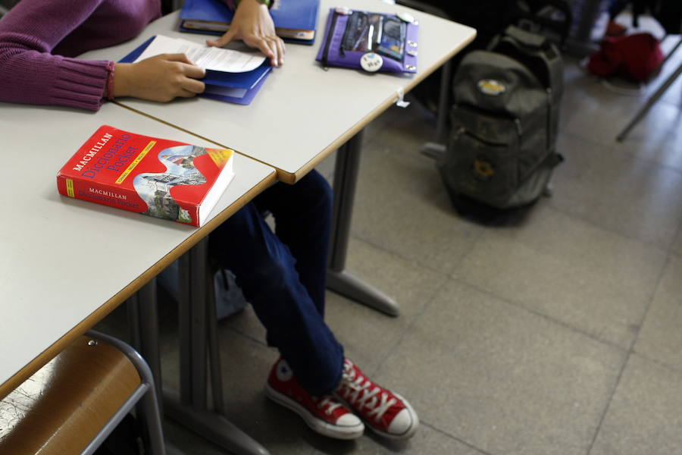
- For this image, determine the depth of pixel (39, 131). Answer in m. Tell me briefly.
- The distance from the camera to pixel (39, 131) is 1.43 m.
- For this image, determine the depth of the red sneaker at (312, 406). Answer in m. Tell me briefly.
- The distance from the camera to the red sneaker at (312, 406) is 1.76 m.
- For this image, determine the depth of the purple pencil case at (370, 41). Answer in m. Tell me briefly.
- The distance from the camera to the purple pencil case at (370, 41) is 1.67 m.
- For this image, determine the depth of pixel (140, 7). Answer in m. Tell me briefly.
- The distance from the camera to pixel (140, 7) is 1.65 m.
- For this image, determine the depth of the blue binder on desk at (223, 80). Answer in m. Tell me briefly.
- The distance from the camera to the blue binder on desk at (223, 80) is 1.54 m.
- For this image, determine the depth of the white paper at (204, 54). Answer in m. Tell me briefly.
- The distance from the camera to the white paper at (204, 54) is 1.59 m.
